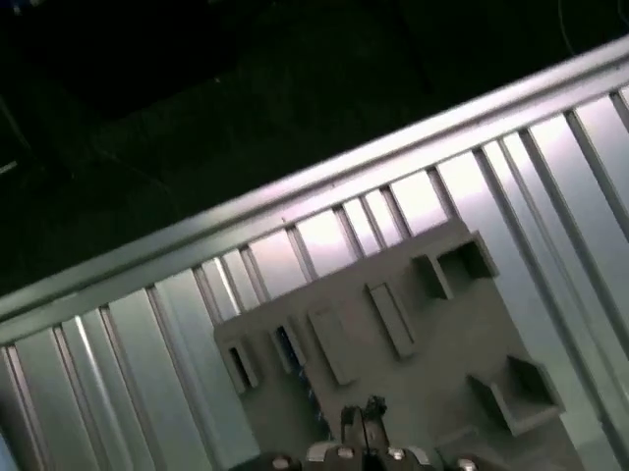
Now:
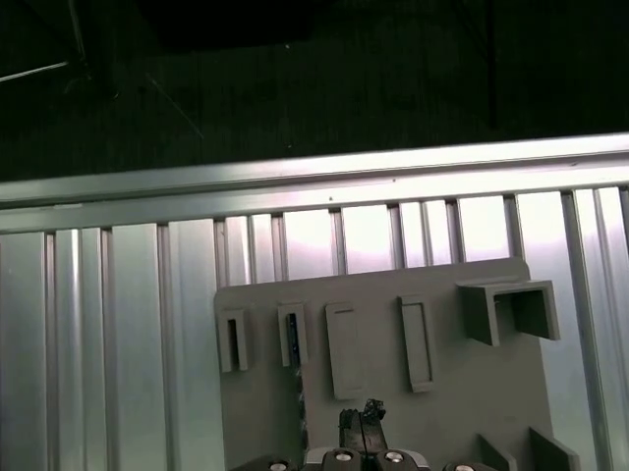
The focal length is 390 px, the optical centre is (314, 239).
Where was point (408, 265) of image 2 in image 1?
[366, 254]
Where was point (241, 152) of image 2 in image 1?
[206, 190]
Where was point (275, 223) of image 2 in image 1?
[245, 254]
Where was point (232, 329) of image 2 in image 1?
[235, 356]
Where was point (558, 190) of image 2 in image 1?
[470, 150]
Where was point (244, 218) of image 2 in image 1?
[217, 259]
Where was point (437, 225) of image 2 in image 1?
[380, 212]
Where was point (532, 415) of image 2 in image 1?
[505, 344]
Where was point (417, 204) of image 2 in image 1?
[357, 200]
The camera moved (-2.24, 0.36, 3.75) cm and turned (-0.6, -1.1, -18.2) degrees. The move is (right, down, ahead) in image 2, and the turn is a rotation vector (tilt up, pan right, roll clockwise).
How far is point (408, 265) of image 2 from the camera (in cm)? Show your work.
Match in image 1: (366, 254)
Lens distortion: small
Without the rotation = (366, 254) rotated by (0.6, 1.1, 18.2) degrees = (367, 267)
Shift in x = 367 - 408 = -41 px
Pixels from centre = 367 - 314 = 53 px
Depth = (focal length × move right - pixels from centre × move ahead) / shift = (390 × (-2.24) - 53 × 3.75) / (-41) = (-873.6 - 198.75) / (-41) = -1072.35 / (-41) = 26.2 cm
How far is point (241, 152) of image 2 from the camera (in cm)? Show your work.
Match in image 1: (206, 190)
Lens distortion: small
Without the rotation = (206, 190) rotated by (0.6, 1.1, 18.2) degrees = (235, 156)
Shift in x = 235 - 241 = -6 px, too small to triangulate
Estimated depth ≈ 102.1 cm
